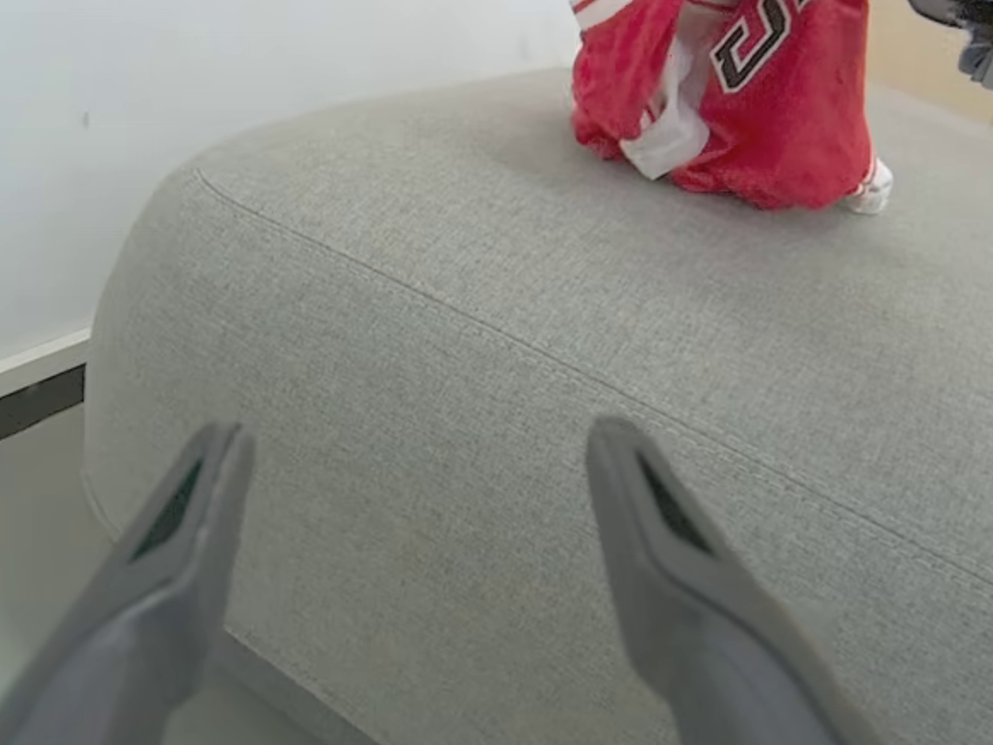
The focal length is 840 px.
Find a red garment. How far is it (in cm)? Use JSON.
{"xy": [718, 74], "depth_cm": 37.5}
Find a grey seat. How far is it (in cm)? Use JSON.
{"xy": [416, 287], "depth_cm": 35.1}
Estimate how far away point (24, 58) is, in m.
0.549
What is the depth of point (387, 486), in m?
0.349
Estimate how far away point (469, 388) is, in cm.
33.4
